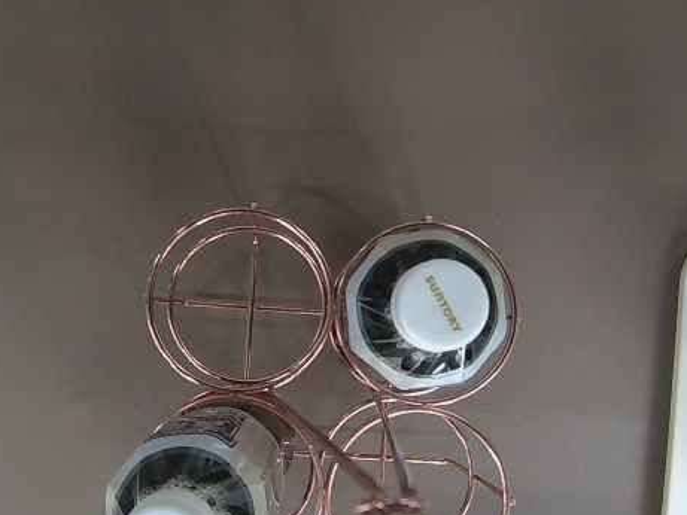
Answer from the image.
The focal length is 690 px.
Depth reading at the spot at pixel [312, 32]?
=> ~438mm
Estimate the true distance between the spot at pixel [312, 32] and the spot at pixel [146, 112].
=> ~114mm
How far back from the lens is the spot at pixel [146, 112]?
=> ~431mm
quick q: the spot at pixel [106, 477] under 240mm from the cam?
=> No
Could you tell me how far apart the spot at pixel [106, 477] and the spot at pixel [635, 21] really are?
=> ~448mm
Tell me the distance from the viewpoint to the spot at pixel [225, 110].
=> ~435mm
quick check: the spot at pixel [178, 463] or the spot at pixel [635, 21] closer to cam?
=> The spot at pixel [178, 463]
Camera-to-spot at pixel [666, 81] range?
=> ~460mm
